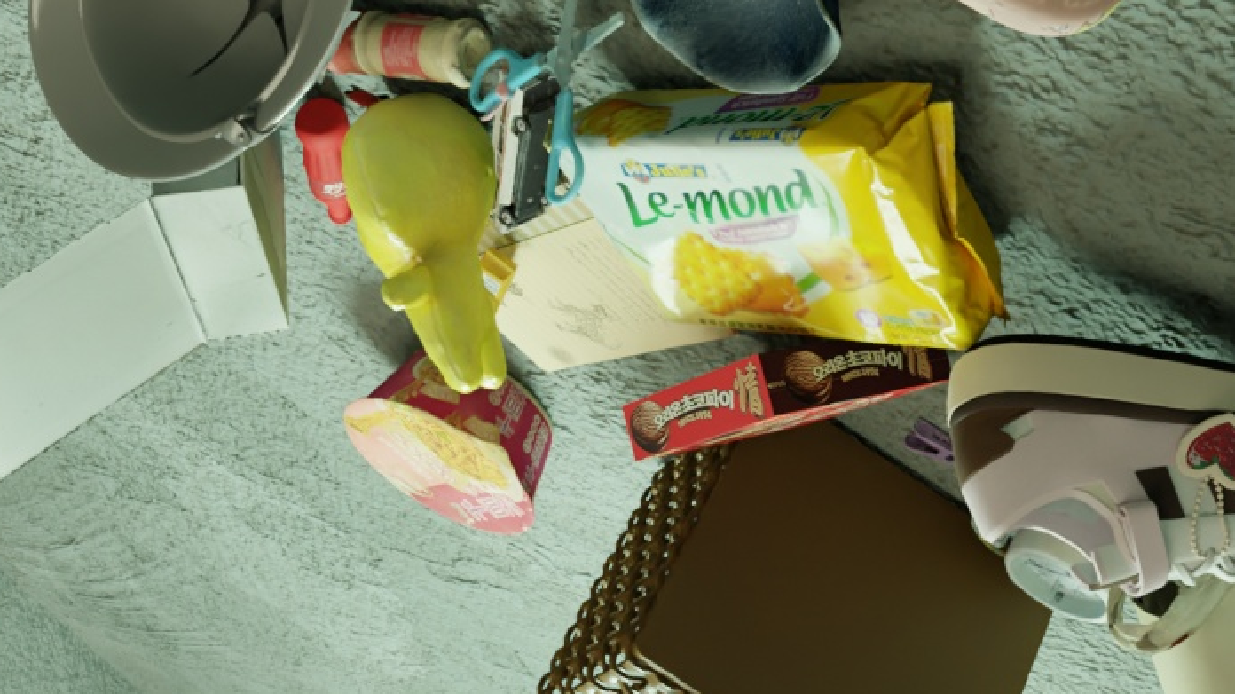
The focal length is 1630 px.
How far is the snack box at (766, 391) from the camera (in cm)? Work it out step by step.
Edges: (626, 430), (944, 351)
Actual size ~ 19.8 cm
Size in the image = sqrt((944 - 626)**2 + (430 - 351)**2) = 328 px
Distance = focal length * actual size / size in the image = 1630 * 19.8 / 328 = 98.4 cm
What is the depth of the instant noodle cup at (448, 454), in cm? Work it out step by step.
Edges: (344, 411), (545, 464)
Actual size ~ 17.0 cm
Size in the image = sqrt((545 - 344)**2 + (464 - 411)**2) = 208 px
Distance = focal length * actual size / size in the image = 1630 * 17.0 / 208 = 133.2 cm
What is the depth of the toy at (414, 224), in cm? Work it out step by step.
Edges: (418, 92), (460, 393)
Actual size ~ 18.9 cm
Size in the image = sqrt((460 - 418)**2 + (393 - 92)**2) = 304 px
Distance = focal length * actual size / size in the image = 1630 * 18.9 / 304 = 101.3 cm
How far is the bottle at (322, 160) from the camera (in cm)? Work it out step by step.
Edges: (330, 96), (333, 222)
Actual size ~ 8.8 cm
Size in the image = sqrt((333 - 330)**2 + (222 - 96)**2) = 126 px
Distance = focal length * actual size / size in the image = 1630 * 8.8 / 126 = 113.8 cm
